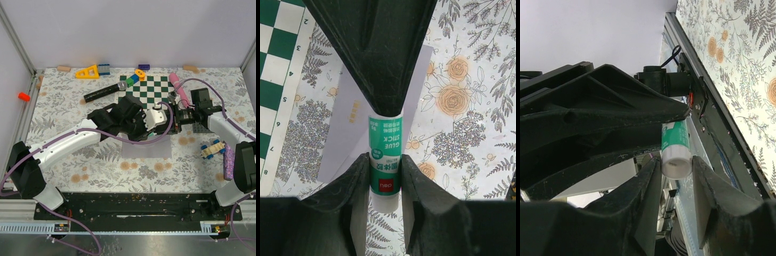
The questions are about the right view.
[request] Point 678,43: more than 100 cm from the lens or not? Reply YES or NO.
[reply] NO
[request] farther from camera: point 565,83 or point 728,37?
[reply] point 728,37
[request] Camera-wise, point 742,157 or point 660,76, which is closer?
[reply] point 742,157
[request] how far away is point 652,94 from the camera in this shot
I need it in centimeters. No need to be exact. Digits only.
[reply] 18
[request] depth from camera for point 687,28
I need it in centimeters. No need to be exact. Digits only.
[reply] 60
